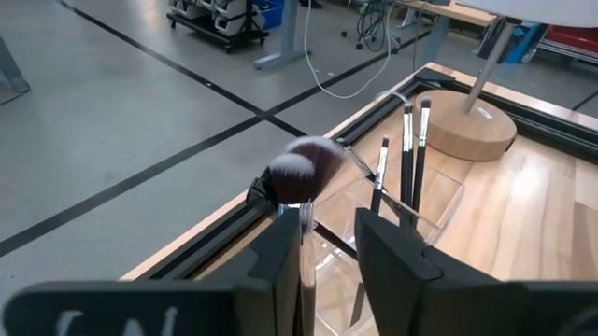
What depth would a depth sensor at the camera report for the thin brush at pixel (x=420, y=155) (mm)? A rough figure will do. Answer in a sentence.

The range from the camera to the thin brush at pixel (x=420, y=155) is 239 mm.

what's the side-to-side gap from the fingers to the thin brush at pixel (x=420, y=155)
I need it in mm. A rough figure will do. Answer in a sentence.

The lateral shift required before the jaws line up with the thin brush at pixel (x=420, y=155) is 84 mm to the right.

